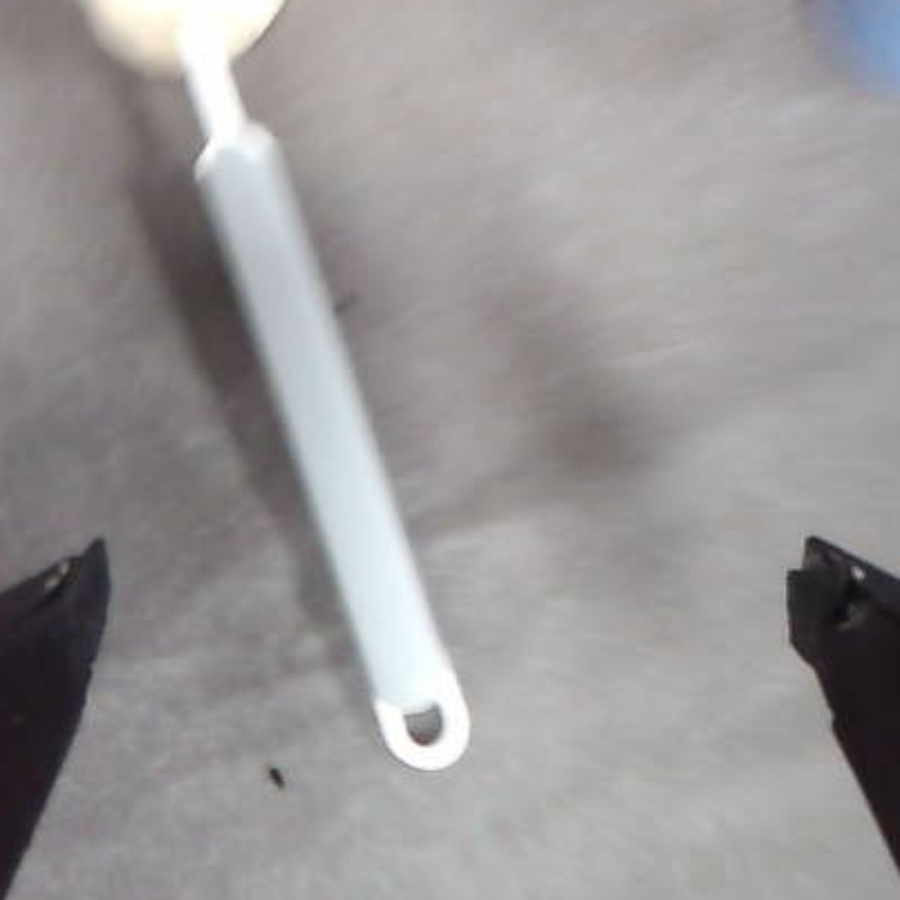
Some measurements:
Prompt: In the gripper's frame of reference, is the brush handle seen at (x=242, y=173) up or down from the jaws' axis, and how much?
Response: Up 0.027 metres

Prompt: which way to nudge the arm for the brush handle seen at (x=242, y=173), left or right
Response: Left

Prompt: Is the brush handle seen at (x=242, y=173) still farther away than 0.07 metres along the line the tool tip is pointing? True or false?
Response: True

